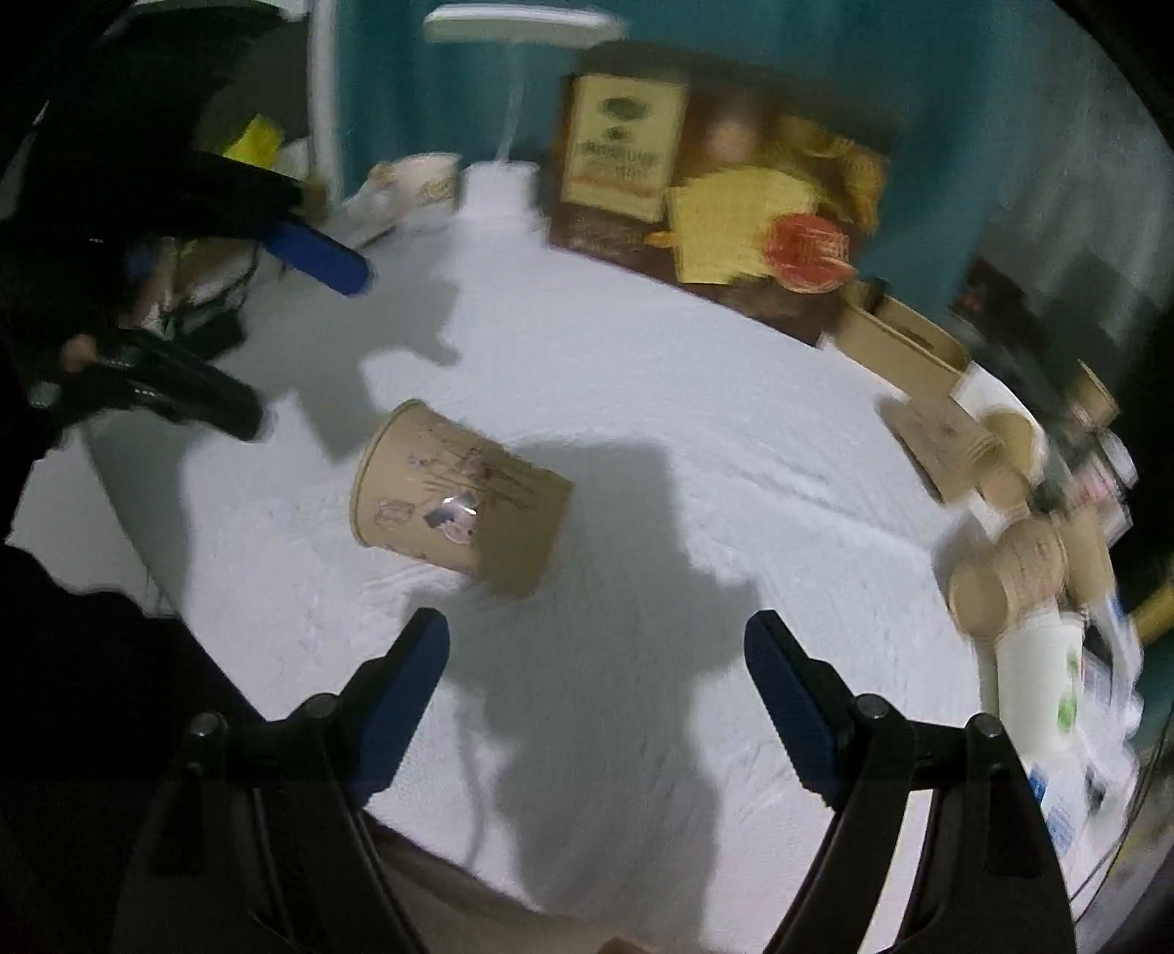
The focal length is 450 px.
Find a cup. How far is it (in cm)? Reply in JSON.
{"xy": [442, 494], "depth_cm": 16.7}
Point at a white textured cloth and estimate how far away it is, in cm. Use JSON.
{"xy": [596, 759], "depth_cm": 16.7}
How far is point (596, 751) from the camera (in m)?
0.169
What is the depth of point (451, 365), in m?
0.312
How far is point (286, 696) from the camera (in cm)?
15.8
